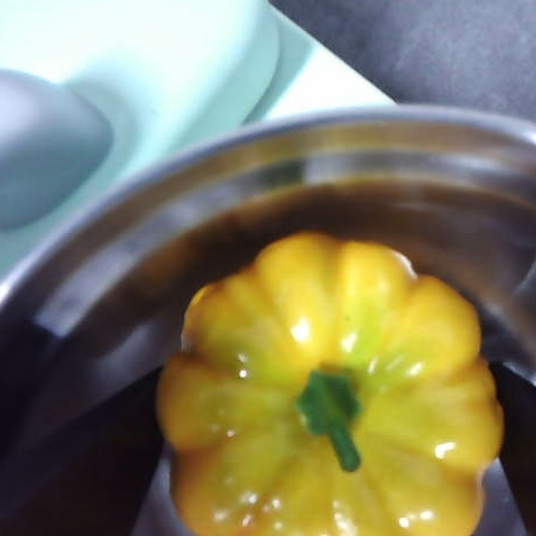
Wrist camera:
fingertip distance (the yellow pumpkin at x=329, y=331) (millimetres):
32
